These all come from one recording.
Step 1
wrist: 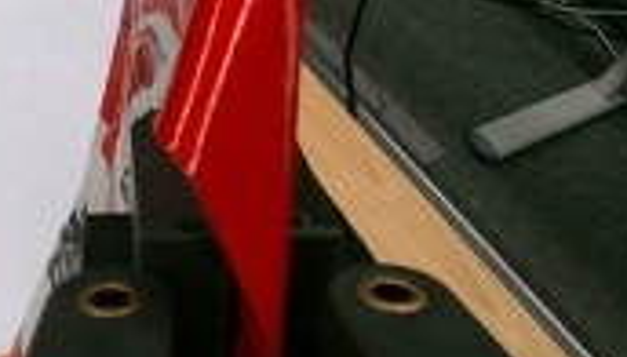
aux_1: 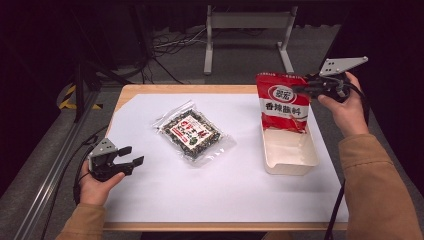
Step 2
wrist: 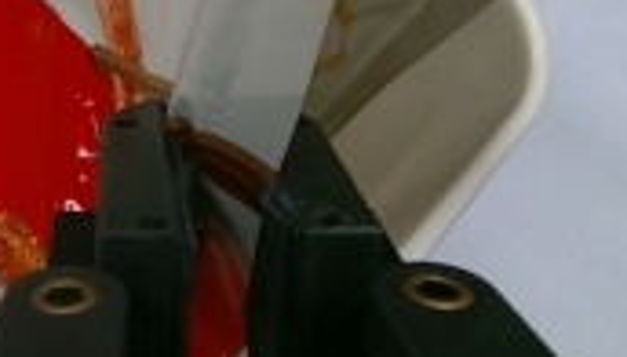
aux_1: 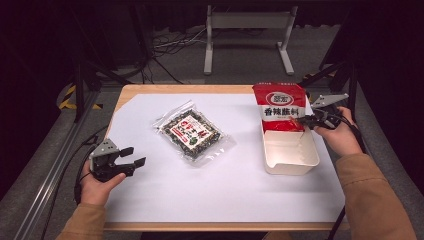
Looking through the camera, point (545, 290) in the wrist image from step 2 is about 0.24 m away.
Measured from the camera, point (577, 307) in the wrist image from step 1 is 1.42 m away.
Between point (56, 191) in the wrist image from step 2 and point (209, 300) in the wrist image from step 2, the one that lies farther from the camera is point (56, 191) in the wrist image from step 2.
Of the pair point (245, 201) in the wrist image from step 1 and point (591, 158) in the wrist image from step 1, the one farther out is point (591, 158) in the wrist image from step 1.
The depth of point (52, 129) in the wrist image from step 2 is 0.12 m.
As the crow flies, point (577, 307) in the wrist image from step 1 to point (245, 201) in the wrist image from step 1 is 1.42 m.
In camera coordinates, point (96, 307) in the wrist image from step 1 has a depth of 0.07 m.
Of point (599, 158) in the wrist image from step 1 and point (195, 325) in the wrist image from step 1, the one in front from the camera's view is point (195, 325) in the wrist image from step 1.
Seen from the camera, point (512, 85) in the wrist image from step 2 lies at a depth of 0.14 m.
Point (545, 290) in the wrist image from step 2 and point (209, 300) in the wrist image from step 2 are 0.16 m apart.
